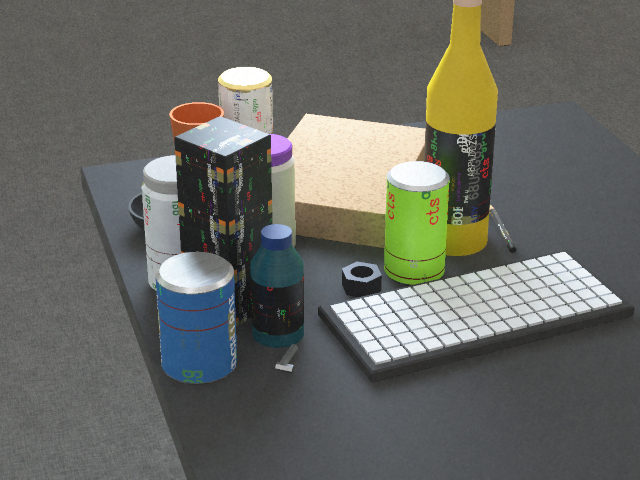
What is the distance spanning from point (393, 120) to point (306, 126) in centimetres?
202.2

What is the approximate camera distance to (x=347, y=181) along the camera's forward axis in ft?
5.177

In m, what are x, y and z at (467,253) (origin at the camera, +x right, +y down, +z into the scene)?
(0.166, 0.015, 1.516)

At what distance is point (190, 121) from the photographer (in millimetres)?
1652

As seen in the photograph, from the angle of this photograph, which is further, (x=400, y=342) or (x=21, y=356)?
(x=21, y=356)

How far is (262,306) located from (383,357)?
130 millimetres

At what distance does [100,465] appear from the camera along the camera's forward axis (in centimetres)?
242.3

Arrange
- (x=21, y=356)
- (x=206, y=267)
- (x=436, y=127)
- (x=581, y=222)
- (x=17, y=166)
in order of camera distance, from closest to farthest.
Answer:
(x=206, y=267), (x=436, y=127), (x=581, y=222), (x=21, y=356), (x=17, y=166)

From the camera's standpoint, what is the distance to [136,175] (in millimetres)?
1689

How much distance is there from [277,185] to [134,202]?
7.88 inches

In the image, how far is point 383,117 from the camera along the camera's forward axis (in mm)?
3730

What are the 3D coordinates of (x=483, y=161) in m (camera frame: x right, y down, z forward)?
(0.177, -0.085, 1.467)

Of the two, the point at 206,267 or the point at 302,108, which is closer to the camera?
the point at 206,267

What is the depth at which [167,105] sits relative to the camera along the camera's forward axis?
12.466 feet

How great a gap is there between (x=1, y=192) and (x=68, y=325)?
65.4 centimetres

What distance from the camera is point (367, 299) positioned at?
4.606 ft

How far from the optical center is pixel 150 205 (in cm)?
138.8
